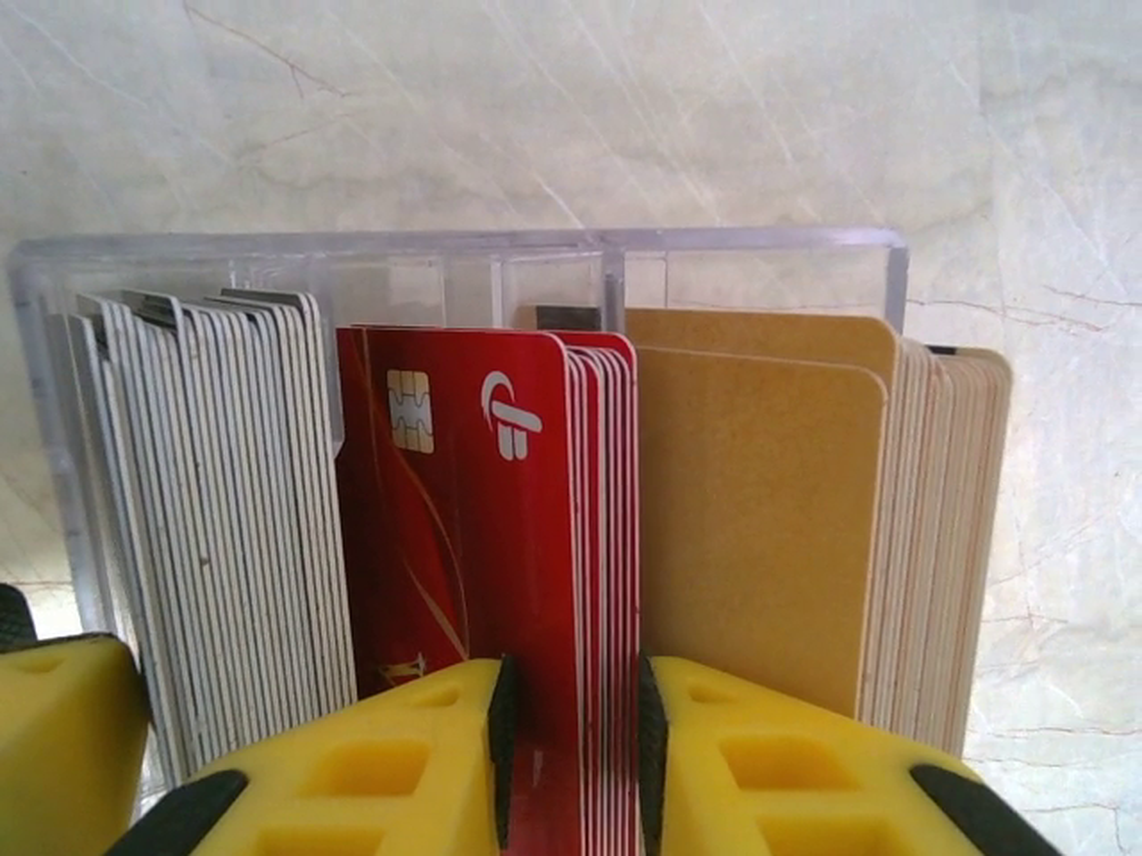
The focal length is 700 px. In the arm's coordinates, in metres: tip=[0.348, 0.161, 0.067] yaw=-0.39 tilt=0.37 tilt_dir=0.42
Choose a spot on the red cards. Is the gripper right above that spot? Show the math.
Red cards: at (464, 518)
Going straight down, the gripper lands at: (573, 694)
Gap right in the image ≈ -0.012 m
Gap up in the image ≈ 0.024 m
Image right, in the arm's axes = (cos(yaw), sin(yaw)) = (cos(-0.39), sin(-0.39)) = (0.925, -0.380)
Image up, in the arm's axes = (-sin(yaw), cos(yaw)) = (0.380, 0.925)
Move = gap right * image right + gap up * image up = -0.012 * (0.925, -0.380) + 0.024 * (0.380, 0.925) = (-0.002, 0.027) m
Goal = tip + move = (0.348, 0.161) + (-0.002, 0.027) = (0.346, 0.188) m
Distance to move = sqrt((-0.002)^2 + 0.027^2) = 0.027 m
Lined up (within 0.02 m)? 0.027 >= 0.02, so no
